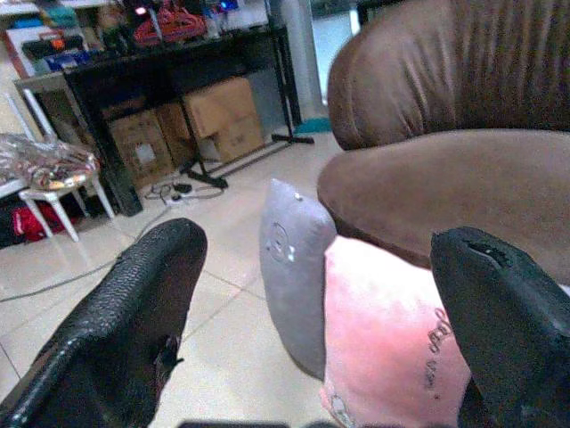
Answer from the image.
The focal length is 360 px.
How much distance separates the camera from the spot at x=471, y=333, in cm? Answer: Roughly 8.2 cm.
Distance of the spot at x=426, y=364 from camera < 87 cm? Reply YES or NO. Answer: YES.
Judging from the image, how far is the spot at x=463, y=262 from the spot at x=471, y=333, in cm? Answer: Roughly 1.6 cm.
